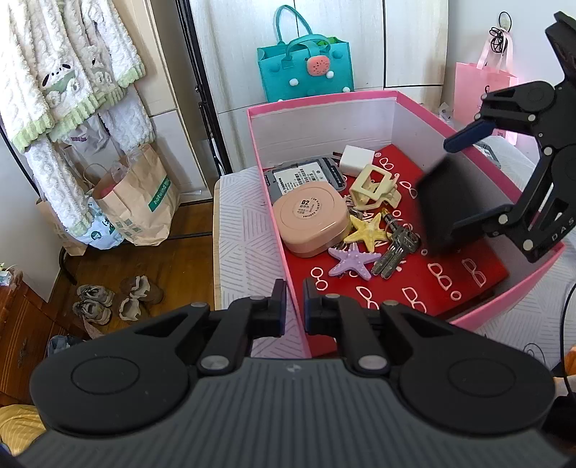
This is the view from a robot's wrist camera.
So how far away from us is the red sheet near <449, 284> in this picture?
Maybe 21.1 cm.

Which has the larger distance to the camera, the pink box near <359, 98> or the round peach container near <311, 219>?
My answer is the pink box.

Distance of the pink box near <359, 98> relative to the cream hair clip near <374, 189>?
Somewhere around 12.9 cm.

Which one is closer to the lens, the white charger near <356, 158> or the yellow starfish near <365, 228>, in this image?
The yellow starfish is in front.

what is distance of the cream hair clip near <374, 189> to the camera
That's 29.5 cm.

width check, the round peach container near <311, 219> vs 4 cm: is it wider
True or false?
True.

